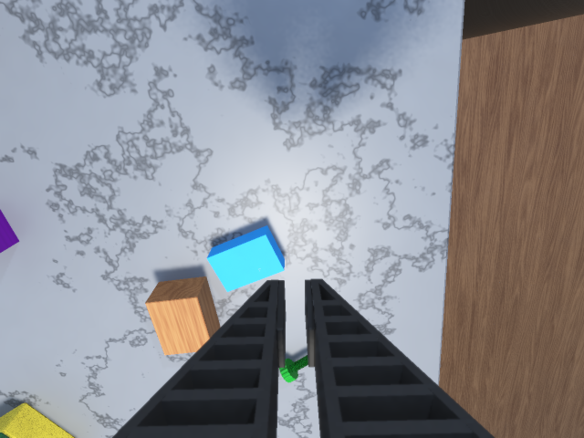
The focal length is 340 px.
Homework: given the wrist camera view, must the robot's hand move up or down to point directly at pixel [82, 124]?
up

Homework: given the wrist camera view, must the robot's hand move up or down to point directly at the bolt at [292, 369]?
down

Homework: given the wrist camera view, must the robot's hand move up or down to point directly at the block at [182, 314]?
down

